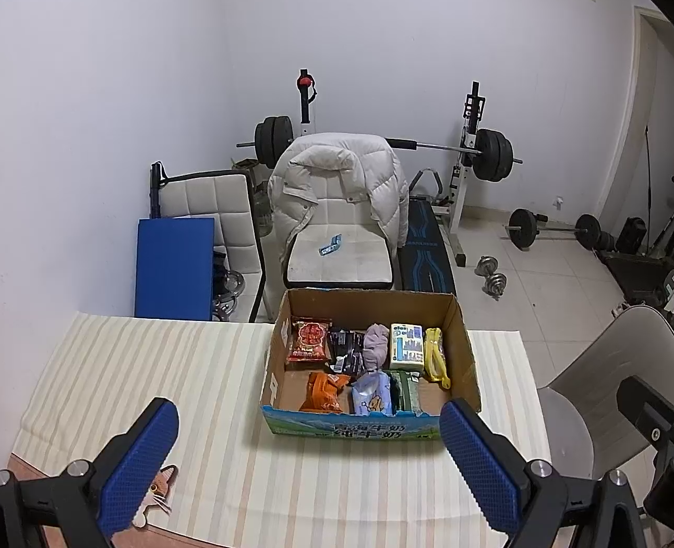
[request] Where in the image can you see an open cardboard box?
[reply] <459, 338>
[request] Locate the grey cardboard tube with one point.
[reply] Not in the image.
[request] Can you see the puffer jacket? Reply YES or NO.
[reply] YES.
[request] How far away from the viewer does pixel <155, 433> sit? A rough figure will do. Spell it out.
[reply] Eight centimetres.
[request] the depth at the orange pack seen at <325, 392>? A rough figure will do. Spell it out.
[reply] Forty-seven centimetres.
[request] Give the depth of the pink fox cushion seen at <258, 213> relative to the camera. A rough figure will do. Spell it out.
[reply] Not in frame.
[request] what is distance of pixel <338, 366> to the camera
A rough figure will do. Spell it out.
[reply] Fifty-four centimetres.
